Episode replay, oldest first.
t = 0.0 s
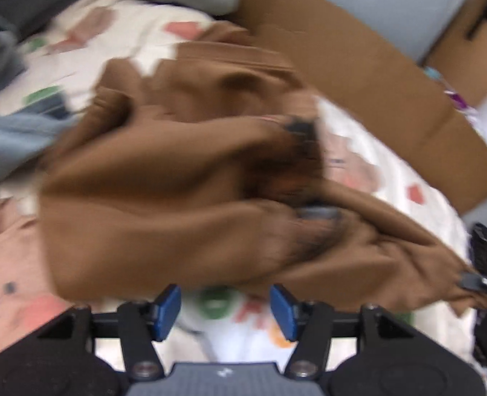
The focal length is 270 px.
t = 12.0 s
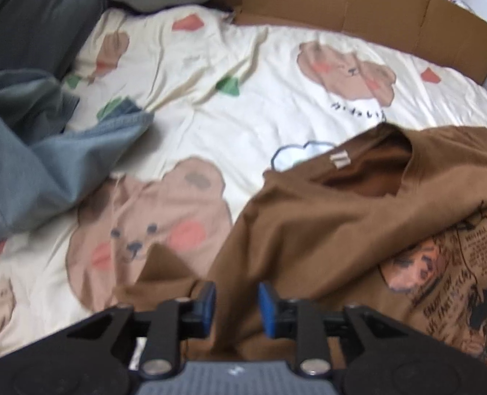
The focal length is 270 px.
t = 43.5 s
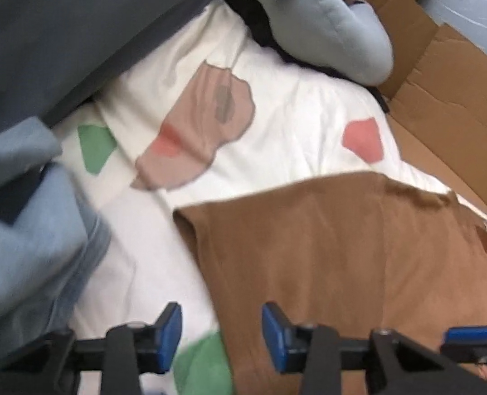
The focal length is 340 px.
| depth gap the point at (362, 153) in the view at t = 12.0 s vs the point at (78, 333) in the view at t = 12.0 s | 9.4 inches |
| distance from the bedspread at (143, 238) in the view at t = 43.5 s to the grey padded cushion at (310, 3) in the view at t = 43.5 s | 10.6 inches |
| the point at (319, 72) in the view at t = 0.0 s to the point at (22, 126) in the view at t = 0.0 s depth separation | 12.4 inches |
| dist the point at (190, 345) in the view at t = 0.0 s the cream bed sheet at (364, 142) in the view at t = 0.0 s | 19.1 inches |
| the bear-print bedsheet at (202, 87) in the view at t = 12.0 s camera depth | 15.8 inches |
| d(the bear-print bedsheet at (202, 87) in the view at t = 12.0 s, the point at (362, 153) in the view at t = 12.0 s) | 10.2 inches |
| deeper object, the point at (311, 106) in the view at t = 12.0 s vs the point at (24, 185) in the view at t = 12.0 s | the point at (311, 106) in the view at t = 12.0 s |
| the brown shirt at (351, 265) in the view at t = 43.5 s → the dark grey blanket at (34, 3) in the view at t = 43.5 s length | 11.6 inches |
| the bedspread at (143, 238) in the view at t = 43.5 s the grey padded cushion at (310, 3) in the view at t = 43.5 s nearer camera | the bedspread |
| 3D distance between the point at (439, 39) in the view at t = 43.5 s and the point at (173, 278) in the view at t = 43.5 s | 21.4 inches |
